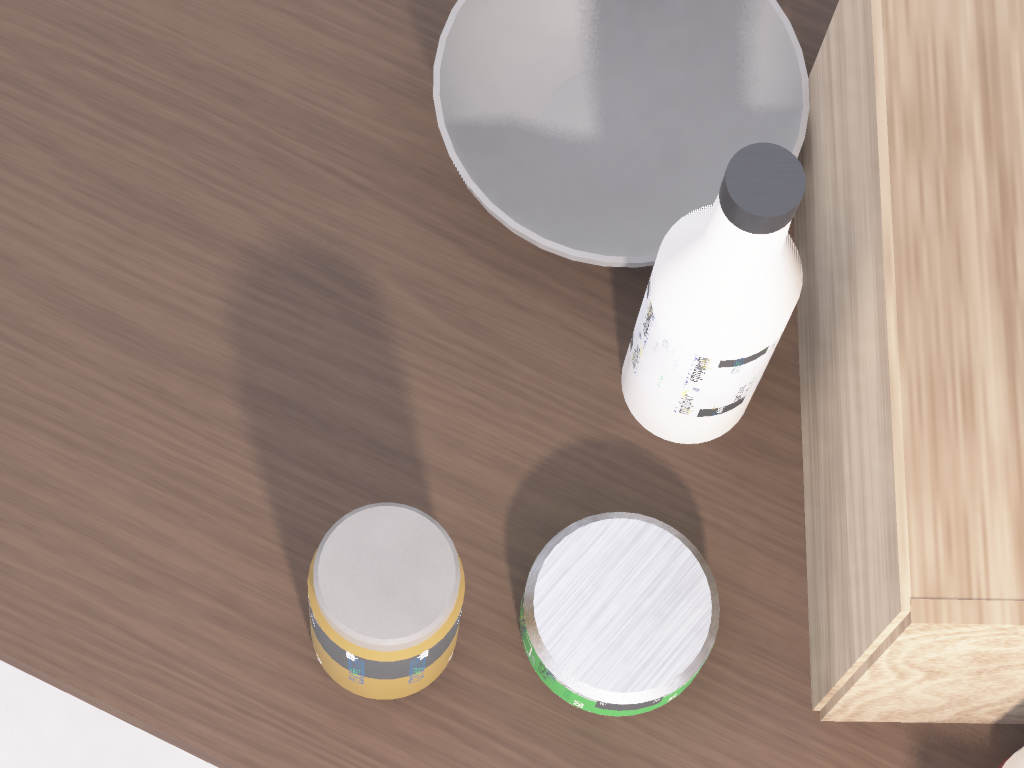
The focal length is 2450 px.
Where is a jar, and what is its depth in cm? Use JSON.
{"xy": [385, 600], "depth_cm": 97.5}
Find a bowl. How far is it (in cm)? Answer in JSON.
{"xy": [612, 112], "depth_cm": 115.9}
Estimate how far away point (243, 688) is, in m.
1.064
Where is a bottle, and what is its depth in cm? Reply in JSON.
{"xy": [717, 301], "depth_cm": 96.5}
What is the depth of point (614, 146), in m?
1.153
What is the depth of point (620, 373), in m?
1.121
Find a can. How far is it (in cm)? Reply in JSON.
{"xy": [619, 613], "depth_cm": 104.9}
